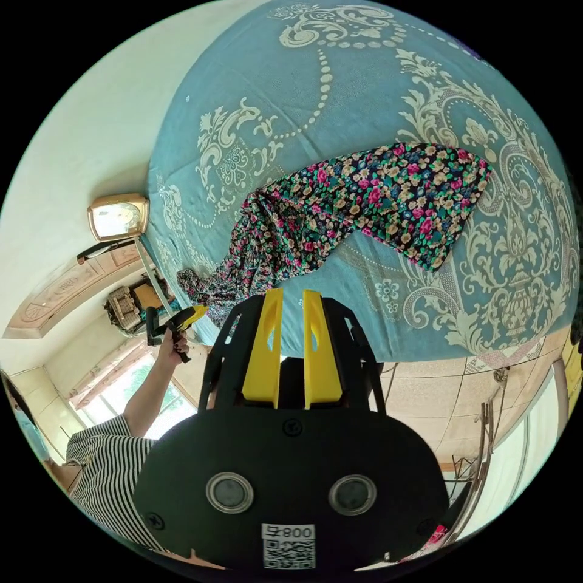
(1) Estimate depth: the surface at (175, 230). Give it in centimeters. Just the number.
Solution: 51
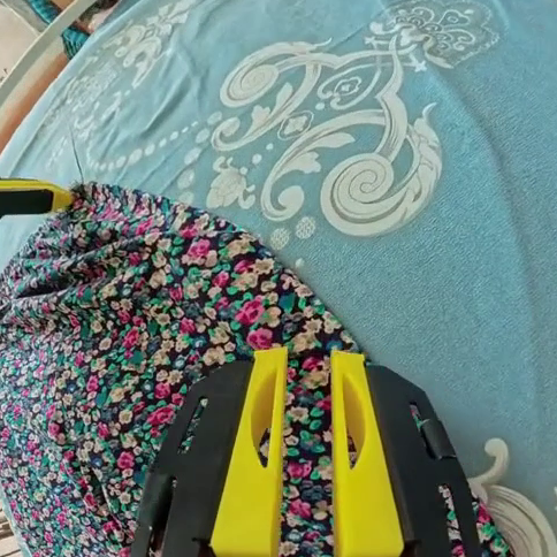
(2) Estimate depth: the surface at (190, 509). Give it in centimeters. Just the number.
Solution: 6
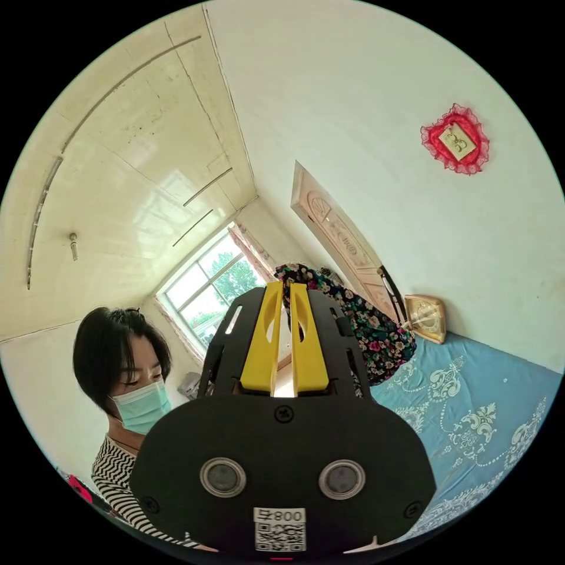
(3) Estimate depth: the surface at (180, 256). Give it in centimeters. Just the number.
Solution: 301
